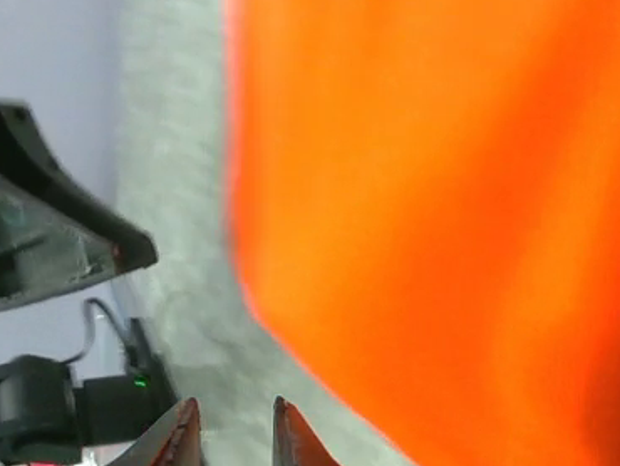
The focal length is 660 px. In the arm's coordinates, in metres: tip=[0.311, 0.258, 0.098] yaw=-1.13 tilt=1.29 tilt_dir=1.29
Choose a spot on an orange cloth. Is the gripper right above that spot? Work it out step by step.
Orange cloth: pixel (503, 143)
Spot straight below the gripper: (463, 388)
Offset right in the image ≈ 0.008 m
Offset up in the image ≈ 0.061 m
Image right, in the arm's axes = (cos(yaw), sin(yaw)) = (cos(-1.13), sin(-1.13)) = (0.427, -0.904)
Image up, in the arm's axes = (-sin(yaw), cos(yaw)) = (0.904, 0.427)
Move = offset right * image right + offset up * image up = 0.008 * (0.427, -0.904) + 0.061 * (0.904, 0.427) = (0.059, 0.019) m
Target = tip + move = (0.311, 0.258) + (0.059, 0.019) = (0.370, 0.277) m
Distance to move = sqrt(0.059^2 + 0.019^2) = 0.062 m
Lined up (within 0.02 m)? 0.062 >= 0.02, so no
